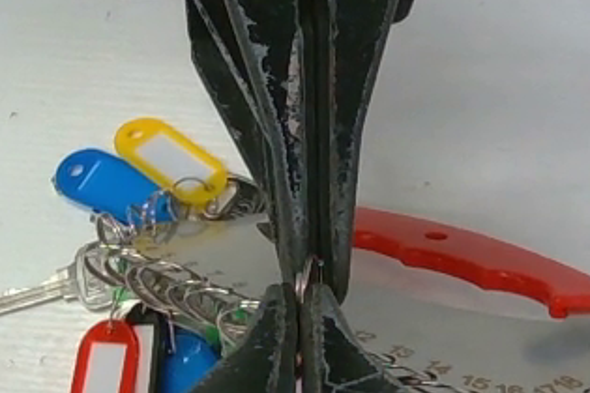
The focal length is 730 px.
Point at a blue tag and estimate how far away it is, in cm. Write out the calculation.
Location: (96, 180)
Edge pixels: (95, 212), (119, 159)
Span in the image = √((119 - 95)² + (212 - 159)²) = 58 px
Actual span ≈ 2.1 cm
Depth = focal length × actual span / span in the image = 730 × 2.1 / 58 = 26.4 cm
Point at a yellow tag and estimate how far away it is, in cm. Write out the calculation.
Location: (150, 143)
Edge pixels: (156, 180), (186, 139)
Span in the image = √((186 - 156)² + (180 - 139)²) = 51 px
Actual span ≈ 1.9 cm
Depth = focal length × actual span / span in the image = 730 × 1.9 / 51 = 27.2 cm
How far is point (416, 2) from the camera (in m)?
0.300
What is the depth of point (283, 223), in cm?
15.4
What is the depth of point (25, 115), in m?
0.278
